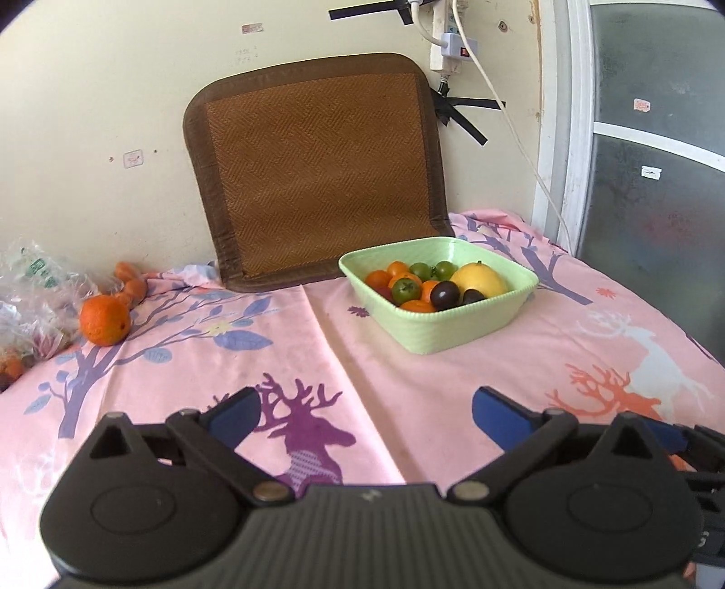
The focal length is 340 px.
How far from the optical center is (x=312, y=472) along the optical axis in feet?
0.66

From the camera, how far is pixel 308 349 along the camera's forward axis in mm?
317

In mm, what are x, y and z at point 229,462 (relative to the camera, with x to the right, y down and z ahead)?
(-33, 35, 68)

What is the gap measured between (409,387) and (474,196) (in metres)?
0.47

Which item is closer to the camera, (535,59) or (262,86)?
(262,86)

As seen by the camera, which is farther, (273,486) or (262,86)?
(262,86)

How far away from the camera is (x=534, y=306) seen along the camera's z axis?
37.1 centimetres

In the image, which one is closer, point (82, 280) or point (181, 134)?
point (82, 280)

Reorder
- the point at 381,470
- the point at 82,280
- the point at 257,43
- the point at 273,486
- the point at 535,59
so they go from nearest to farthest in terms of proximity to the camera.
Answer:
the point at 273,486 < the point at 381,470 < the point at 82,280 < the point at 257,43 < the point at 535,59

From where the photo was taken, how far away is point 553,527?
0.04m

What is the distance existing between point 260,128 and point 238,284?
231 mm

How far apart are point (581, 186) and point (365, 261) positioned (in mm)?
473

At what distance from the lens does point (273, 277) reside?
18.21 inches

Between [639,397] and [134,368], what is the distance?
501 mm

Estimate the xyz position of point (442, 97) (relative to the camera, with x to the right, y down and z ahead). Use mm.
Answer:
(121, -364, 480)

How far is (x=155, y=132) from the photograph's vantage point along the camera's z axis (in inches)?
14.61

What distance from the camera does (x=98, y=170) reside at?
35.7cm

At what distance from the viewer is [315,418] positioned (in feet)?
0.80

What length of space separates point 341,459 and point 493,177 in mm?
594

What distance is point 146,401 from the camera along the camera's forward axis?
0.25 meters

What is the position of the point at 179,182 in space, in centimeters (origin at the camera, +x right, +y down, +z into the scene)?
(-28.9, -19.6, 42.5)

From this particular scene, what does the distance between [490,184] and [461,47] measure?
0.933 ft

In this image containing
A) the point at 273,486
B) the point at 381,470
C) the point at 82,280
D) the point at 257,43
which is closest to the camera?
the point at 273,486
